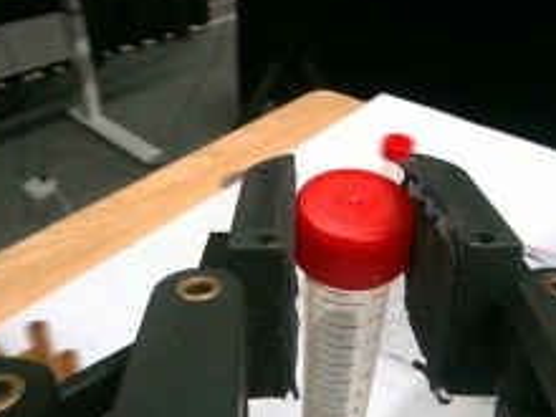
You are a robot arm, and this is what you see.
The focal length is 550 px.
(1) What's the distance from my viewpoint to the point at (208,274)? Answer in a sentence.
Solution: The point at (208,274) sits about 7.2 centimeters away.
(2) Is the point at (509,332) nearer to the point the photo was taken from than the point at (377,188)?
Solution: yes
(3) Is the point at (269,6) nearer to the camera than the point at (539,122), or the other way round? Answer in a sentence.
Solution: It's the point at (539,122).
